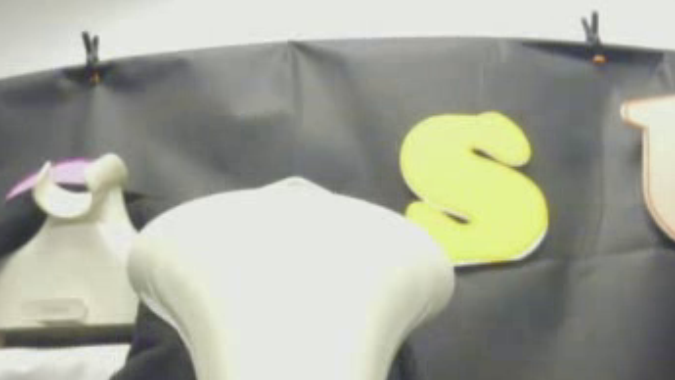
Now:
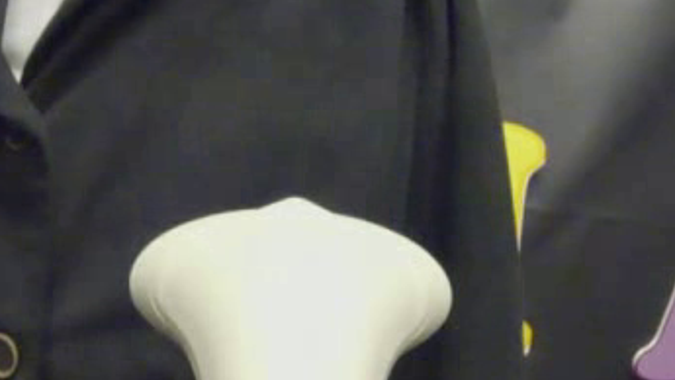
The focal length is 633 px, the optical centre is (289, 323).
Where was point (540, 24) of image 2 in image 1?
[537, 339]
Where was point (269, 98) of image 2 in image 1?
out of view
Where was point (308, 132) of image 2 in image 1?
out of view
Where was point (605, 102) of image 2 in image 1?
out of view
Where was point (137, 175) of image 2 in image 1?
out of view
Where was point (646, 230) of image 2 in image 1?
out of view
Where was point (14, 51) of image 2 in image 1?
out of view
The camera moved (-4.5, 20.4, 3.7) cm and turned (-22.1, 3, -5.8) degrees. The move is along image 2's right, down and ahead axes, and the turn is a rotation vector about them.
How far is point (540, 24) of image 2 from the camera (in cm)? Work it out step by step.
Same point in image 1: (537, 339)
Lens distortion: too large to triangulate
Depth by eye ≈ 67.8 cm
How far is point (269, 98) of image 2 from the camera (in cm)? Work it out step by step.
Same point in image 1: out of view, so can't triangulate
Depth by eye ≈ 28.8 cm
